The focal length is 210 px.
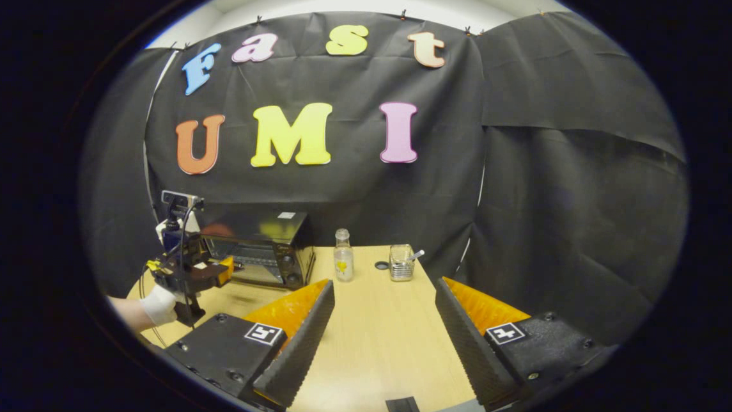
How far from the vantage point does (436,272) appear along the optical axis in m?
1.024

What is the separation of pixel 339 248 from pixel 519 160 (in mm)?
778

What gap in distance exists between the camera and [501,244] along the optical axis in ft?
2.460

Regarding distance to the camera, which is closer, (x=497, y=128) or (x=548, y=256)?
(x=548, y=256)

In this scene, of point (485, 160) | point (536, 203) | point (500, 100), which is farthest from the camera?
point (485, 160)

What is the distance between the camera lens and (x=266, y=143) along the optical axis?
0.765m

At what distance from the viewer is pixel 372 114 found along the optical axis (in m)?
0.780

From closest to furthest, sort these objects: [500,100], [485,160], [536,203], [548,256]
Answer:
1. [548,256]
2. [536,203]
3. [500,100]
4. [485,160]

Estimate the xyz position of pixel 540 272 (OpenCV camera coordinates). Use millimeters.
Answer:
(642, 289, 515)

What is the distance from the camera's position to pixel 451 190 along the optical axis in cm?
90.0

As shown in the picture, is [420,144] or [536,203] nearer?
[536,203]

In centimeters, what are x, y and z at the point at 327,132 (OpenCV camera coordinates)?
(-16.1, -33.9, 78.6)

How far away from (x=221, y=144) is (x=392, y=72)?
0.853 metres

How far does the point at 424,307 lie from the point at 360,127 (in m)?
0.766

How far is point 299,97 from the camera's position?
729 millimetres

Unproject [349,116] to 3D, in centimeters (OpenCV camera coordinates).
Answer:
(-7.4, -42.0, 77.5)

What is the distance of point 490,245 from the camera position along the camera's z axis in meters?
0.824

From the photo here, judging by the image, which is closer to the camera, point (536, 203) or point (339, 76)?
point (536, 203)

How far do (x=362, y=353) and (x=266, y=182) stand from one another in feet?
2.601

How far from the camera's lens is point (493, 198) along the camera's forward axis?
2.675 feet

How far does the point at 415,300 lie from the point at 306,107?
89.3 cm

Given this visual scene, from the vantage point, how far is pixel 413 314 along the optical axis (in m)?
0.452

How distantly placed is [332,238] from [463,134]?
2.704ft
